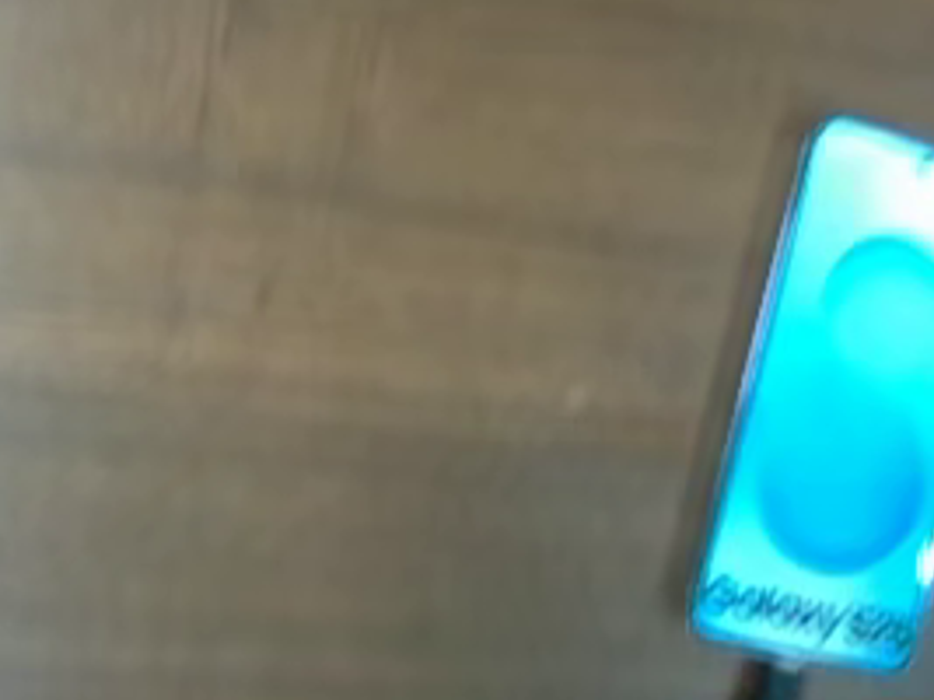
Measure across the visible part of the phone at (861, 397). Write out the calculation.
Actual size ≈ 14.8 cm
Opposite edges: (794, 660), (926, 145)
Apparent size = √((926 - 794)² + (660 - 145)²) = 532 px
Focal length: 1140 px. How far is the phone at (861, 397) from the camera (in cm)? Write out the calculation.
Depth = focal length · actual size / apparent size = 1140 · 14.8 / 532 = 31.7 cm
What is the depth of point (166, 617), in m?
0.282
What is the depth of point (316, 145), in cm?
28.6
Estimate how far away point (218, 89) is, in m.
0.280
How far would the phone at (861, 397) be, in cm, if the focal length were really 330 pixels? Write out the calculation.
Depth = focal length · actual size / apparent size = 330 · 14.8 / 532 = 9.2 cm
